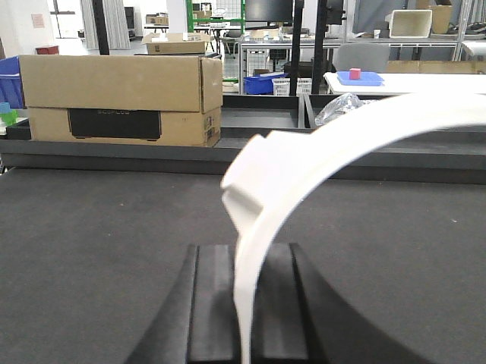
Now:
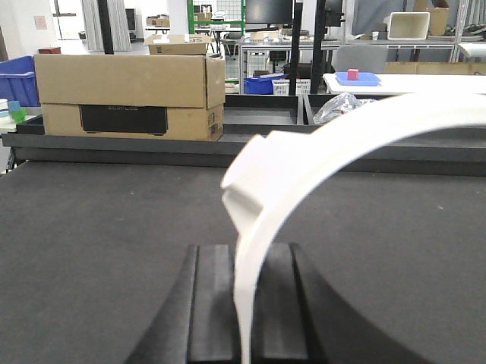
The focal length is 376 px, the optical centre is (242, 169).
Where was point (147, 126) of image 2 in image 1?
[140, 131]
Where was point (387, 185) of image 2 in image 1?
[395, 194]
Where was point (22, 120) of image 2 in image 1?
[13, 123]
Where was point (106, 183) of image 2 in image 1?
[95, 193]
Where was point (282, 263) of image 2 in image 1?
on the gripper
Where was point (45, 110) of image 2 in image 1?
[32, 114]
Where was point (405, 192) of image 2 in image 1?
[415, 203]
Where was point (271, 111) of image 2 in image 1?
[271, 112]
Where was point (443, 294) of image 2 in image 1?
[460, 322]
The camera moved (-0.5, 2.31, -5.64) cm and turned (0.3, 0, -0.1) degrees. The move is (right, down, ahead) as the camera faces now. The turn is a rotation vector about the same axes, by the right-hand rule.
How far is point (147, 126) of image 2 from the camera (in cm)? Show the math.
In image 1: (140, 131)
Lens distortion: small
With the camera's turn undone = (140, 131) rotated by (-0.3, 0, 0.1) degrees = (140, 133)
Parallax in x = 140 - 147 = -7 px, too small to triangulate
Estimated depth ≈ 101.3 cm
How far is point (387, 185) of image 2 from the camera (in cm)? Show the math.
In image 1: (395, 194)
Lens distortion: small
With the camera's turn undone = (395, 194) rotated by (-0.3, 0, 0.1) degrees = (395, 196)
Parallax in y = 196 - 185 = 11 px
Pixels from centre = 196 - 169 = 27 px
Depth = (focal length · move down - pixels from centre · move ahead) / parallax = (376 · 2.31 - 27 · (-5.64)) / 11 = (868.56 - (-152.28)) / 11 = 1020.84 / 11 = 92.8 cm
